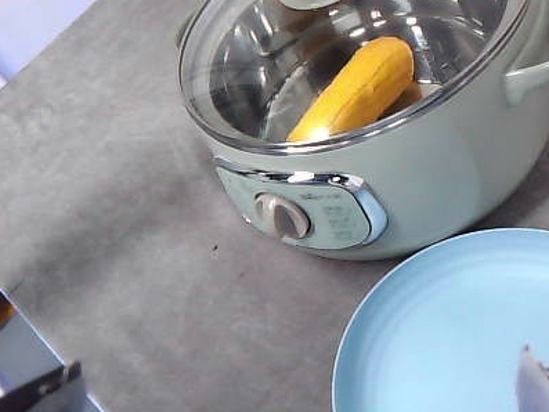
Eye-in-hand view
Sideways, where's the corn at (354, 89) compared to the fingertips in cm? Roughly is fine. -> Close to 3 centimeters to the right.
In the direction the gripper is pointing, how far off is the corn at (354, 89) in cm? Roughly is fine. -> About 34 centimeters along the axis.
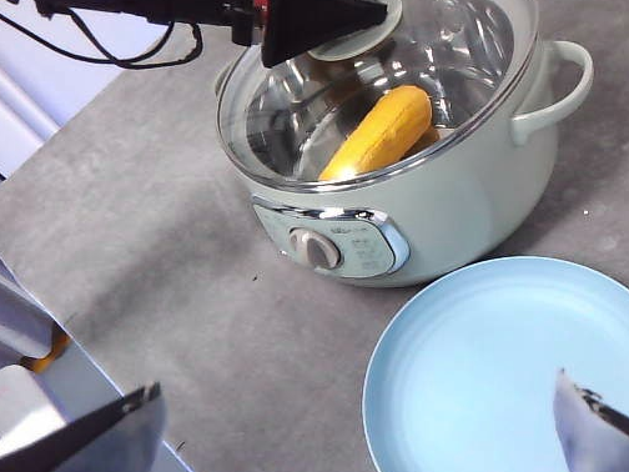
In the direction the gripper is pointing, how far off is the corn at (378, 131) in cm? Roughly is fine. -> About 34 centimeters along the axis.
